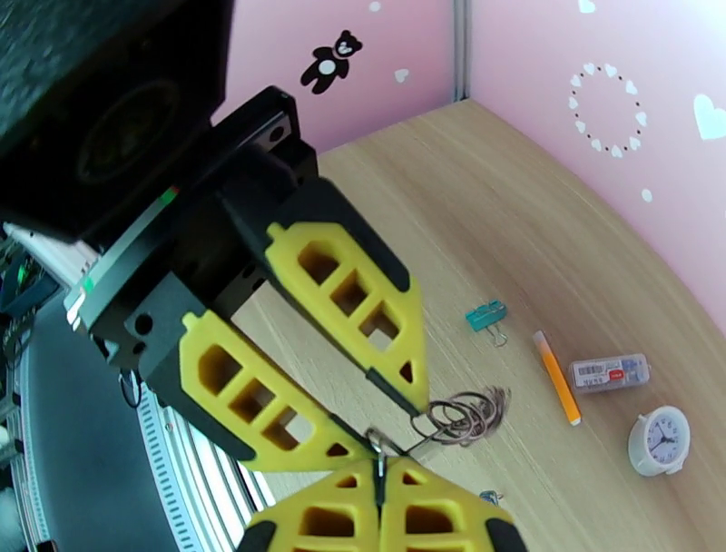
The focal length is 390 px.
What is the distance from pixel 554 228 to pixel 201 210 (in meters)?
0.59

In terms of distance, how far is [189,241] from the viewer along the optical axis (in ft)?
0.31

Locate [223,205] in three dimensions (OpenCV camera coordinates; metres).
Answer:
(-0.041, -0.021, 0.095)

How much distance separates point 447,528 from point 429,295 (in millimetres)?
463

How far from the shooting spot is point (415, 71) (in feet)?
2.54

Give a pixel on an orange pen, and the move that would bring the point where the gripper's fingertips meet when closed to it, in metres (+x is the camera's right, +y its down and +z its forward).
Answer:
(556, 377), offset (0.223, 0.064, 0.337)

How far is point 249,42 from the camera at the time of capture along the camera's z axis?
552mm

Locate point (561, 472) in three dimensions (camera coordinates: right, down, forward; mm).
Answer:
(220, 221, 370)

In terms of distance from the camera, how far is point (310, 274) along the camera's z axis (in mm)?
100

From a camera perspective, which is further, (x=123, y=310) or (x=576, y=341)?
(x=576, y=341)

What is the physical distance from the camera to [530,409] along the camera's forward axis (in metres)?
0.42

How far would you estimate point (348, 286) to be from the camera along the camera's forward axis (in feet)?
0.33

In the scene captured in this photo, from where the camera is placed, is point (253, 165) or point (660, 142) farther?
point (660, 142)

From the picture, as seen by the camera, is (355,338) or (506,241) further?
(506,241)

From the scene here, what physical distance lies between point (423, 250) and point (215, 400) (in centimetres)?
50.6

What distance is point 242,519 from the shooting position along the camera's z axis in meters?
0.38

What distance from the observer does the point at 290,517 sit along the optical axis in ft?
0.21

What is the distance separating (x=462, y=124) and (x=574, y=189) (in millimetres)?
281

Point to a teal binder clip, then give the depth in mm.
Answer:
[488,316], 486 mm
